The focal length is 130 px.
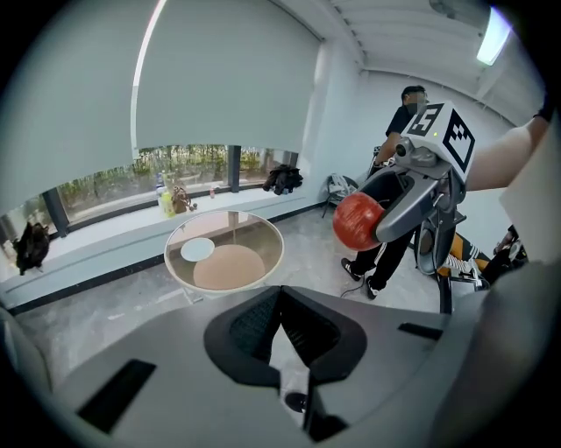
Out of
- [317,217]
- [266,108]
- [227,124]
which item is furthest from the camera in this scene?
[317,217]

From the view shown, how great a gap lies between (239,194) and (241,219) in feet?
2.17

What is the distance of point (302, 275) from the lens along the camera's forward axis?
121.4cm

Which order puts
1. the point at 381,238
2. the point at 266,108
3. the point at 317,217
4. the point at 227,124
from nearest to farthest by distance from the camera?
the point at 381,238 < the point at 227,124 < the point at 266,108 < the point at 317,217

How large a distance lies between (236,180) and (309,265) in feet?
4.11

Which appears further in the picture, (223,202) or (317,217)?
(317,217)

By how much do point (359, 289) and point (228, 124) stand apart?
6.753 ft

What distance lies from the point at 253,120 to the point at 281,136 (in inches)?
18.18

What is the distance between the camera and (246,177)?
168.6cm

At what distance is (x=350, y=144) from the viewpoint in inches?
92.31

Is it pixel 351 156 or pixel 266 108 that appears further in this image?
pixel 351 156

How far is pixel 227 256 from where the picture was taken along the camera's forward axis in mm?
627

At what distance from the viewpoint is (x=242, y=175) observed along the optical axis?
1.62 meters

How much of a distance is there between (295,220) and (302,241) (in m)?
0.52

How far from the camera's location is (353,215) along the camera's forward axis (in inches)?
5.70

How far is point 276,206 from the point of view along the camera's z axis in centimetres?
175.3

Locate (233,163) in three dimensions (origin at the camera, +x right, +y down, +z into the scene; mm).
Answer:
(-519, -658, 1323)

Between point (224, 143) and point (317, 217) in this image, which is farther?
point (317, 217)

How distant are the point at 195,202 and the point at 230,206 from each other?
35.3 cm

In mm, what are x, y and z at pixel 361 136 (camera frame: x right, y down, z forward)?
(1738, -1903, 2307)

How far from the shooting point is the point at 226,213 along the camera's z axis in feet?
3.14

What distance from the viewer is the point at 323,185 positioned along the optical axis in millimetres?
2431

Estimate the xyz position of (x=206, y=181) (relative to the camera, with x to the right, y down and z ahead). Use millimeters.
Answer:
(-852, -479, 1355)
